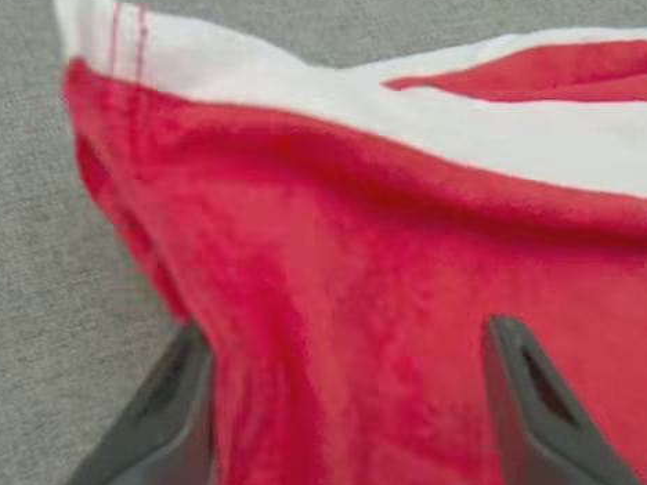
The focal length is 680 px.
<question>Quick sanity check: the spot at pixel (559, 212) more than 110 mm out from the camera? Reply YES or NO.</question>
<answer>YES</answer>
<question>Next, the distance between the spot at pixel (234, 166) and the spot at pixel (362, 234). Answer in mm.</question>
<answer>29 mm</answer>
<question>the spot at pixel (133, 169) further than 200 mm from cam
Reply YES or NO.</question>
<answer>NO</answer>
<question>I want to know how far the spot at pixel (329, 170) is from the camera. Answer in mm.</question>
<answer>134 mm</answer>
